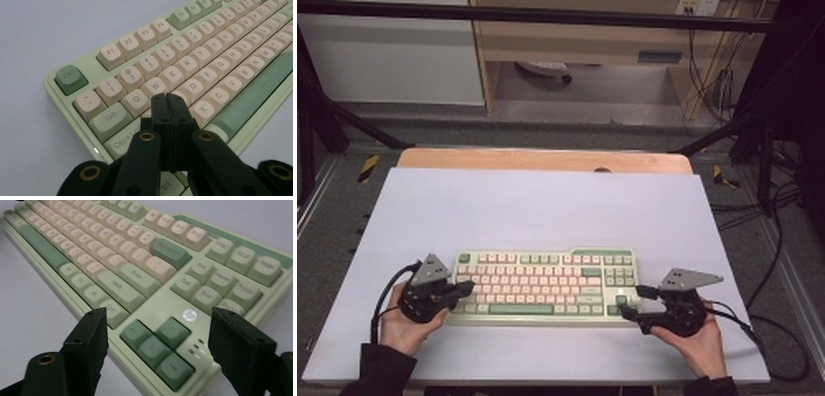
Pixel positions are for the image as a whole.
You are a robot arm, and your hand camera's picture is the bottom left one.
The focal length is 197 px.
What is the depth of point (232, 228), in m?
0.230
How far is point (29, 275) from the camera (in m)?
0.241
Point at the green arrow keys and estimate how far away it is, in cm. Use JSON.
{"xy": [155, 347], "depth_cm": 13.1}
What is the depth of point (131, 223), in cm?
20.8
